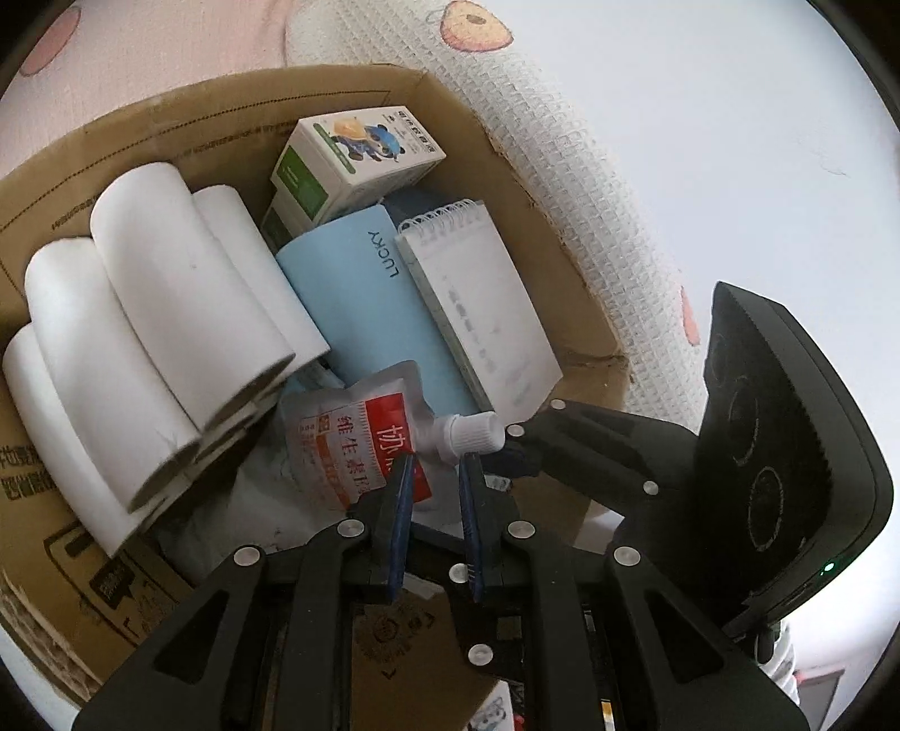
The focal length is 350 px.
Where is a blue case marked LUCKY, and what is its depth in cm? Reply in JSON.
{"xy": [360, 298], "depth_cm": 14.6}
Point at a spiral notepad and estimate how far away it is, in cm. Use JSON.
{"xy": [478, 304], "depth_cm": 17.8}
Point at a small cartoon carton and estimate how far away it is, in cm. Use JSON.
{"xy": [360, 152], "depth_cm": 13.3}
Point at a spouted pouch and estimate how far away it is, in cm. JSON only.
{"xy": [343, 445], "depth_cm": 13.5}
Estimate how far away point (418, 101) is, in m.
0.16
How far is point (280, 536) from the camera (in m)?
0.14
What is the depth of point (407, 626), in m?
0.12
